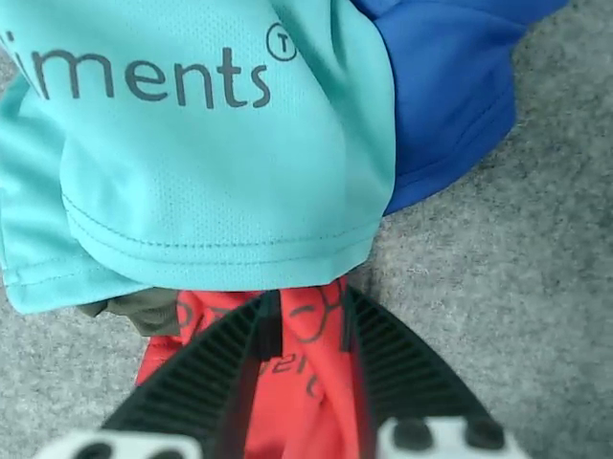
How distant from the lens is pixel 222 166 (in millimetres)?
131

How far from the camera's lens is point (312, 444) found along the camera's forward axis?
0.609 feet

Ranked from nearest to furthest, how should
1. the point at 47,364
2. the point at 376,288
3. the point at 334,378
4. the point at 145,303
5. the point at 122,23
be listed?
the point at 122,23
the point at 334,378
the point at 145,303
the point at 376,288
the point at 47,364

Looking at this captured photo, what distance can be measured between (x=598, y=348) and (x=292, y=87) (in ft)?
0.63

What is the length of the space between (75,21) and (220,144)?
4.9 cm

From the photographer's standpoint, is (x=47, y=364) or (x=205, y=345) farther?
(x=47, y=364)

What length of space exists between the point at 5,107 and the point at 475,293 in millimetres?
222

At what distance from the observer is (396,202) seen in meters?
0.20

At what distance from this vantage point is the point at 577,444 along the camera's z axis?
8.59 inches

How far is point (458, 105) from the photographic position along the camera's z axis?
171mm

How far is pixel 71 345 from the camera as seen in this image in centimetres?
24.2

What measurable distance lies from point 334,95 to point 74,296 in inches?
4.65

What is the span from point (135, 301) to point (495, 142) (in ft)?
0.56

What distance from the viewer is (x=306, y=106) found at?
0.14m

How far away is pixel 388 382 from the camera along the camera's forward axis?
91 millimetres

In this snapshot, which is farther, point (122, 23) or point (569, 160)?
point (569, 160)

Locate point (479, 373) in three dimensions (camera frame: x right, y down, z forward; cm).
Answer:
(8.7, 7.1, 21.6)

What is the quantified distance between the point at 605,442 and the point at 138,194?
25.0 cm

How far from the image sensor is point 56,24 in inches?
4.50

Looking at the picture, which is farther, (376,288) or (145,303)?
(376,288)

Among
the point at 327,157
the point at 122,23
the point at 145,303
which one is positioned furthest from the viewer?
the point at 145,303

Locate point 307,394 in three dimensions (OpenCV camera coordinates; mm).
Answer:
(1, 69, 182)

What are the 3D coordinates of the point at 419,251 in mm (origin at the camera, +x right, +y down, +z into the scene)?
(55, 10, 209)
